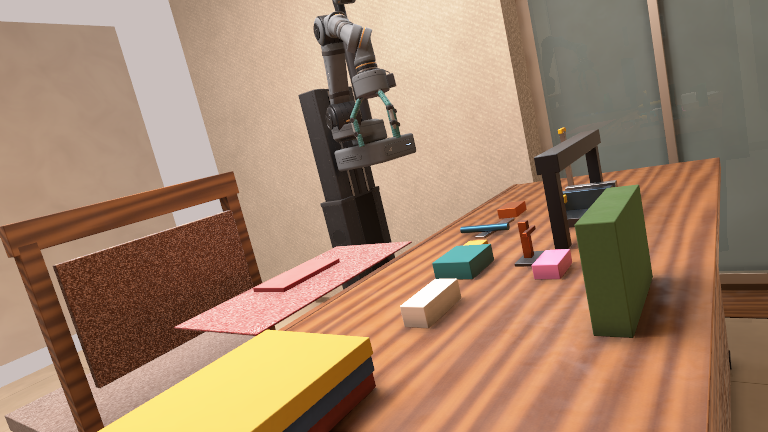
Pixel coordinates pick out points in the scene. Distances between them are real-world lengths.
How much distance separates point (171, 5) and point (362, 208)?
2.63 metres

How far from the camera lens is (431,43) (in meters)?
2.47

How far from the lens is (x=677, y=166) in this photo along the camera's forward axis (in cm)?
164.0

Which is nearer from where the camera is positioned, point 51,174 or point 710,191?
point 710,191

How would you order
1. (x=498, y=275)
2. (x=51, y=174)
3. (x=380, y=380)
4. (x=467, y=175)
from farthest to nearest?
(x=51, y=174)
(x=467, y=175)
(x=498, y=275)
(x=380, y=380)

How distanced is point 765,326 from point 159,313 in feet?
7.20

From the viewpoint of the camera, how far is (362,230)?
1.92 meters

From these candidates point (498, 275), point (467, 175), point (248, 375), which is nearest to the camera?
point (248, 375)

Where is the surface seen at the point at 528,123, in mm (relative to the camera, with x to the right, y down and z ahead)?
(714, -457, 2385)

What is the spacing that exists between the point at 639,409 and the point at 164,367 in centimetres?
141.2

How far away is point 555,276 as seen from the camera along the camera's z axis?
893mm

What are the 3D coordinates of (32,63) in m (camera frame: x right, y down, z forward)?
(-3.061, -1.328, 4.204)

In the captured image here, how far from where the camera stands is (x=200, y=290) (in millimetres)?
1331

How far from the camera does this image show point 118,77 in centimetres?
478.8

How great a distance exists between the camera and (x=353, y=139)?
1.66m

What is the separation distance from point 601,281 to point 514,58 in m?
1.90

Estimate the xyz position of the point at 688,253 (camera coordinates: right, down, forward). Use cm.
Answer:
(54.8, 6.8, 86.9)

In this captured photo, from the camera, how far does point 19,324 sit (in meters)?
3.96

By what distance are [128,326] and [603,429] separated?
108.6cm

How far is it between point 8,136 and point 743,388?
5.09 meters

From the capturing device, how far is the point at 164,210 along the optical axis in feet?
4.23

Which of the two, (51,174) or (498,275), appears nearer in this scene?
(498,275)

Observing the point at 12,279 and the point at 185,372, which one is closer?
the point at 185,372
